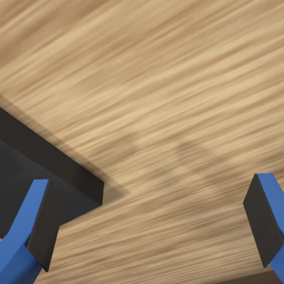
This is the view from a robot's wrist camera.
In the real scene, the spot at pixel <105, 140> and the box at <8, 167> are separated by 6.5 cm, point to point.
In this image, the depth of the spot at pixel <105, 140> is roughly 18.8 cm.
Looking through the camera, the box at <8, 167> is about 16.8 cm away.
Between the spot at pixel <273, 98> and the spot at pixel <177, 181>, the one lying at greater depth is the spot at pixel <177, 181>.
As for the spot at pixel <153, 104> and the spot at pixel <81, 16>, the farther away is the spot at pixel <153, 104>.
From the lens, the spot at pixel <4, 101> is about 16.3 cm away.
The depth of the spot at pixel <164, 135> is 18.7 cm.
